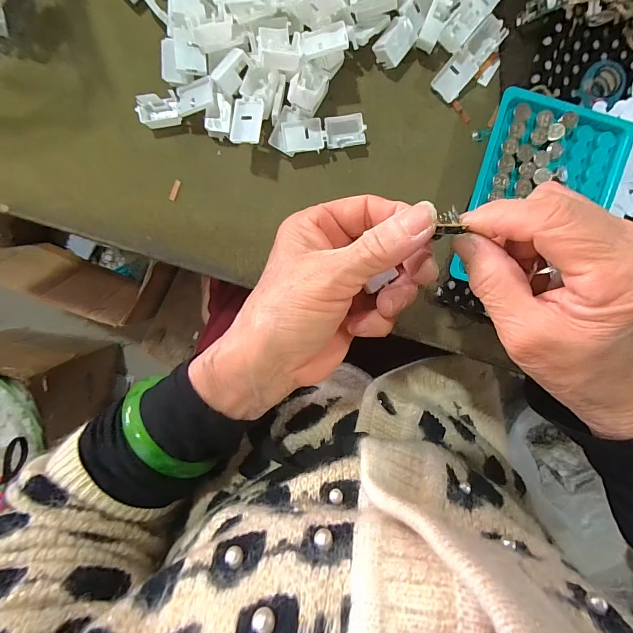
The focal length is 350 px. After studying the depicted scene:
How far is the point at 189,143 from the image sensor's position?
252 millimetres

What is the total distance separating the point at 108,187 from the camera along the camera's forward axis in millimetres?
255

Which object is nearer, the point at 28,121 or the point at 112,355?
the point at 28,121

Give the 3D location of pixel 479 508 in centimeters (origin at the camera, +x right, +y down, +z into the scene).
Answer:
(9.1, 10.7, 19.7)

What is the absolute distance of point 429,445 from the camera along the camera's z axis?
0.715 ft

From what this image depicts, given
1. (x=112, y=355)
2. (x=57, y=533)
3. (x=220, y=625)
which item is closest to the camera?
(x=220, y=625)

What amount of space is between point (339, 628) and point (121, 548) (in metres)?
0.162

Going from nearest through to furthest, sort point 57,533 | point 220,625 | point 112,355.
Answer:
point 220,625
point 57,533
point 112,355

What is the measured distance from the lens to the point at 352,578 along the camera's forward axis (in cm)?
13.5

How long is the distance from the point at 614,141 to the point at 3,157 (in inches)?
16.78

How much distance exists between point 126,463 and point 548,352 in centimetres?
23.4

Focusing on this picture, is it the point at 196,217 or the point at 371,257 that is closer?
the point at 371,257

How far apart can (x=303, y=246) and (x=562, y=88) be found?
8.69 inches

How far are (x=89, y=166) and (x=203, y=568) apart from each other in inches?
10.35

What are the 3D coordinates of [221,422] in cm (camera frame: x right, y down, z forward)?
(-5.6, 6.2, 20.6)

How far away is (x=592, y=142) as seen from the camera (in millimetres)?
245

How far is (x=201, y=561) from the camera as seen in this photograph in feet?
0.518

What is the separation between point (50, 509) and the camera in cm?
21.3

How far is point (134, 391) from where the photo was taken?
0.226m

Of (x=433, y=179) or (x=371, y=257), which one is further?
(x=433, y=179)

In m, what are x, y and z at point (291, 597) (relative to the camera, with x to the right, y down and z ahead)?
(-0.009, 0.104, 0.131)

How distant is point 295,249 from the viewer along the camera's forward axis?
0.599 feet

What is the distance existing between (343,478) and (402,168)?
21.3cm
